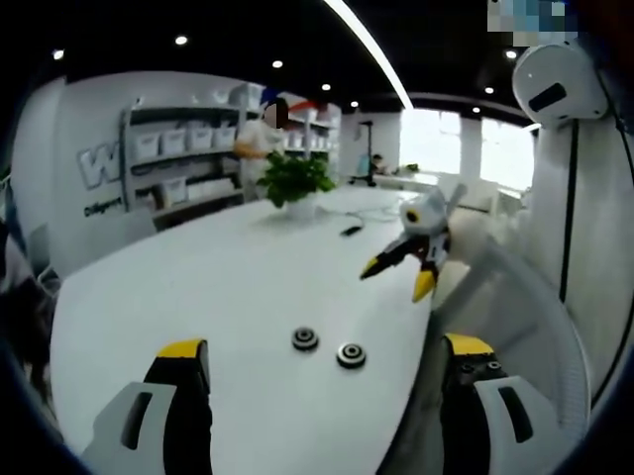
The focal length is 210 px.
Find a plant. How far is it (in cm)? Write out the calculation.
Pixel: (291, 177)
Edges: (260, 185), (326, 163)
Size in the image = sqrt((326 - 260)^2 + (185 - 163)^2) = 70 px
Physical size: about 31.1 cm
Depth = focal length * physical size / size in the image = 210 * 31.1 / 70 = 93.3 cm
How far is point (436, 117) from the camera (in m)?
4.016
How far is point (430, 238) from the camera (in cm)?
33.1
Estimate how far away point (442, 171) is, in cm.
440.9
